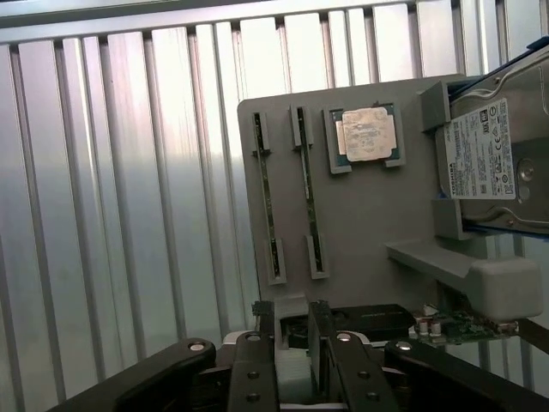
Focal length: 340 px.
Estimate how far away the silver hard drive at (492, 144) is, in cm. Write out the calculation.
Physical span ≈ 10.2 cm
Edge pixels: (492, 74), (492, 227)
Span in pixels = 227 − 74 = 153 px
Depth = focal length × physical span / span in pixels = 340 × 10.2 / 153 = 22.7 cm
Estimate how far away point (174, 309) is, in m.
0.309
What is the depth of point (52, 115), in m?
0.303
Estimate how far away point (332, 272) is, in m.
0.299
